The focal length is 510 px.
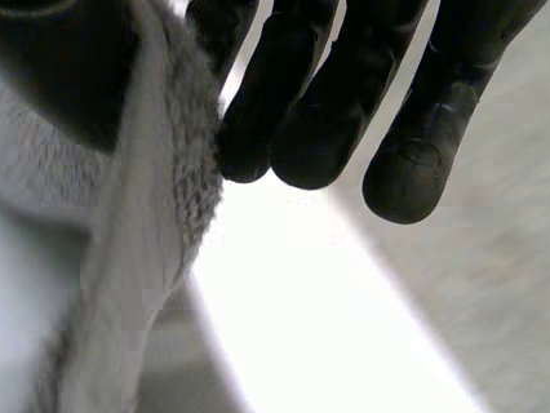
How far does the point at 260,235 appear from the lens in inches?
23.77

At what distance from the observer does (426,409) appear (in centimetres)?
61.3

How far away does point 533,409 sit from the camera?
67.8 centimetres

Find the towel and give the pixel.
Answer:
[143, 280]

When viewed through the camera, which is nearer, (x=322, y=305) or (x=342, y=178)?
(x=322, y=305)

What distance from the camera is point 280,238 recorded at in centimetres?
62.9

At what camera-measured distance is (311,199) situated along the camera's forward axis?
713 millimetres

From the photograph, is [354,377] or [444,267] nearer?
[354,377]

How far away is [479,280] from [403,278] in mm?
101

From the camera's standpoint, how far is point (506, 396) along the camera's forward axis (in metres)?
0.692

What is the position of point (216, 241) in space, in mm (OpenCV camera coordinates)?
(-64, 39, 548)

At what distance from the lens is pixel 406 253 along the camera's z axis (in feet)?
2.401

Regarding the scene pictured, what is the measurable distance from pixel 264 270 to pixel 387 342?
0.642 feet

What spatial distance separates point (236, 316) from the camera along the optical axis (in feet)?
1.676

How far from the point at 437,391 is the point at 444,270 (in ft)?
0.528

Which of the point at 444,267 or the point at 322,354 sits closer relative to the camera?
the point at 322,354

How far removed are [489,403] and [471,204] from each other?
27.6 centimetres

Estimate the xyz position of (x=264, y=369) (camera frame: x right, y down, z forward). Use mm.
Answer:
(-11, 161, 495)
